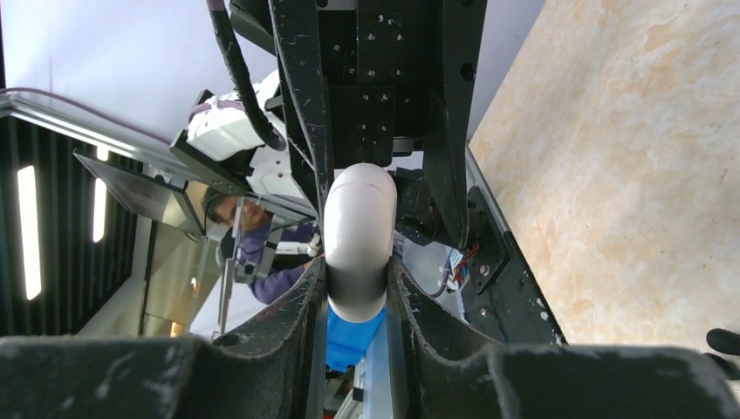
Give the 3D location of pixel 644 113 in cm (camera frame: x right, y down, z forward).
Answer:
(24.0, -8.7, 32.7)

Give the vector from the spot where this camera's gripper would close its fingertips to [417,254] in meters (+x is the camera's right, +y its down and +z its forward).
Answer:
(0.103, 0.068, 0.645)

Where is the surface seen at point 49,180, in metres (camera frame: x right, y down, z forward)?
(-2.377, -0.236, 2.758)

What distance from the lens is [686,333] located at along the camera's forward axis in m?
0.232

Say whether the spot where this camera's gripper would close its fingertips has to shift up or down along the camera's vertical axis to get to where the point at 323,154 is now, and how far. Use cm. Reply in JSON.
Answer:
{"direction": "up", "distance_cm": 4.6}

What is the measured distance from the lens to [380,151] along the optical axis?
0.222 metres

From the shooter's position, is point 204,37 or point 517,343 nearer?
point 517,343

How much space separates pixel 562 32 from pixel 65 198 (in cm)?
368.7

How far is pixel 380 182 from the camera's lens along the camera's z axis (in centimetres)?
13.0

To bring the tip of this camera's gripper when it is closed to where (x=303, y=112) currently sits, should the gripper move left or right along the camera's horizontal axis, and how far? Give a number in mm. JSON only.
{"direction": "left", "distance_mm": 26}

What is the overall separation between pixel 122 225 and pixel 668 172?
182.99 inches

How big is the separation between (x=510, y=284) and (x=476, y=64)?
1.044 feet

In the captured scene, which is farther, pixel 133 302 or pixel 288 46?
pixel 133 302

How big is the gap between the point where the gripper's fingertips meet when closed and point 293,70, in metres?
0.093

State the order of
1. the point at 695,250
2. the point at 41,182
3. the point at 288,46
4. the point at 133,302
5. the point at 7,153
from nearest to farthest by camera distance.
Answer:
the point at 288,46, the point at 695,250, the point at 7,153, the point at 41,182, the point at 133,302

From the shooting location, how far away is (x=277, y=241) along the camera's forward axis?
93.4cm

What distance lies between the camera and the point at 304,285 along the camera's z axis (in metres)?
0.114

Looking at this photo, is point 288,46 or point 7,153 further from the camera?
point 7,153

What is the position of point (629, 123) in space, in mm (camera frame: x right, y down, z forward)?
(236, -80, 339)

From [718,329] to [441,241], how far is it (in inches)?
13.22

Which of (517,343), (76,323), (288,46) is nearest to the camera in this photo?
(288,46)

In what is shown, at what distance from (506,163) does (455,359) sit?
53.2 cm

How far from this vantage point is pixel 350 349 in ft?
2.954

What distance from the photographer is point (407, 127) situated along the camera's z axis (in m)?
0.222

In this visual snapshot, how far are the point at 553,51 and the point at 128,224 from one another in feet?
14.994

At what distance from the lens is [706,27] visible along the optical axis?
0.297m

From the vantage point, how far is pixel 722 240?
0.758ft
